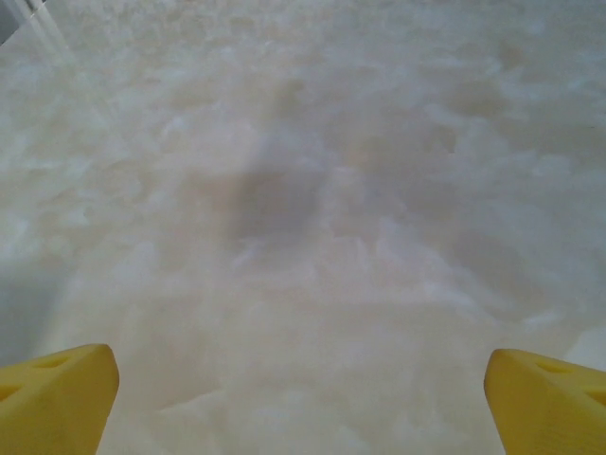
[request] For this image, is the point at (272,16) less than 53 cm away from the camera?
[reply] Yes
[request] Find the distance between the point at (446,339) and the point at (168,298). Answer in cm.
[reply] The real-world distance between the point at (446,339) and the point at (168,298) is approximately 11 cm.
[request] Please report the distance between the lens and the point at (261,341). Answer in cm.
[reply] The estimated depth of the point at (261,341) from the camera is 14 cm.
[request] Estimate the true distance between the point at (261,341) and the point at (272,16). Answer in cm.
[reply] As the crow flies, the point at (261,341) to the point at (272,16) is 27 cm.
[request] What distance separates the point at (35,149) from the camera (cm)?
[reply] The distance between the lens and the point at (35,149) is 22 cm.
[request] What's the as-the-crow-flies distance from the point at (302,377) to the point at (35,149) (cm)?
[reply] The distance of the point at (302,377) from the point at (35,149) is about 21 cm.
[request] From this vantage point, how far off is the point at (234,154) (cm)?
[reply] Measured from the camera, the point at (234,154) is 20 cm away.
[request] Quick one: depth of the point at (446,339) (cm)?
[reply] Looking through the camera, the point at (446,339) is about 14 cm away.
